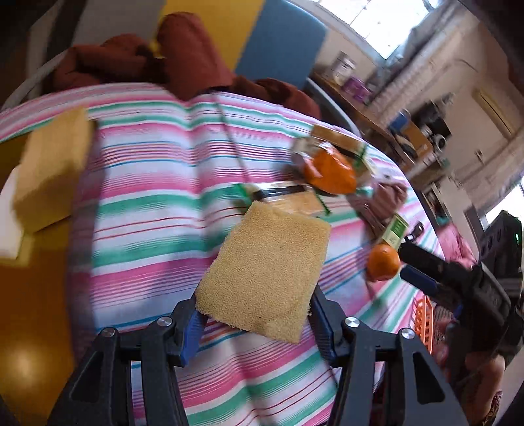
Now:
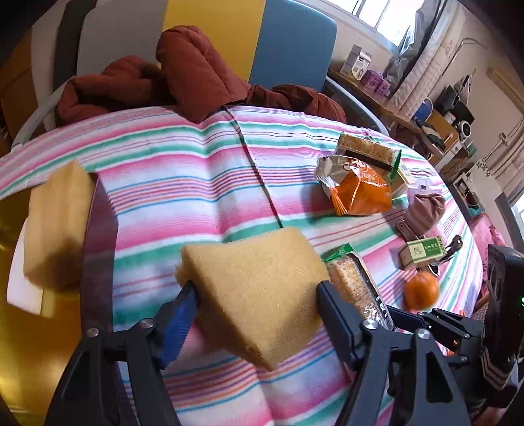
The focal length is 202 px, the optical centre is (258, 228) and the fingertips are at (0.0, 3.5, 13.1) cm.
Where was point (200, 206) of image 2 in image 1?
[181, 167]
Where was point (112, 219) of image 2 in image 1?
[101, 168]
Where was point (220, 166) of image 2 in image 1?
[202, 138]
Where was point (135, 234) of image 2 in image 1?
[120, 184]
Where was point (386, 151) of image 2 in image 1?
[353, 142]
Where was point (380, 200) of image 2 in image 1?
[344, 181]
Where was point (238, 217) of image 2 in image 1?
[214, 178]
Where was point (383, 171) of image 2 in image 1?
[349, 158]
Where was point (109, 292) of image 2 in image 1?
[91, 235]
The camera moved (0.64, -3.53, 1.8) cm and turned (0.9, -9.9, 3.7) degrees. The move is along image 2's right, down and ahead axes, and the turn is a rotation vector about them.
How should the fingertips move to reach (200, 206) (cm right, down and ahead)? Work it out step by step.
Same point in image 1: (181, 167)
Lens distortion: too large to triangulate
Estimated depth ≈ 19.1 cm
Right of the camera ≈ -5.6 cm
Down from the camera ≈ -2.2 cm
From the fingertips = (right, down, depth) − fingertips = (-5.6, -2.2, 19.1) − (0.0, 3.5, 13.1) = (-5.6, -5.7, 6.0) cm
Between the fingers? no
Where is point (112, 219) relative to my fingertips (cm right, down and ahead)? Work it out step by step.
Same point in image 1: (101, 168)
Lens distortion: too large to triangulate
Estimated depth ≈ 13.9 cm
Right of the camera ≈ -12.4 cm
Down from the camera ≈ -0.8 cm
From the fingertips = (right, down, depth) − fingertips = (-12.4, -0.8, 13.9) − (0.0, 3.5, 13.1) = (-12.4, -4.3, 0.8) cm
Between the fingers? no
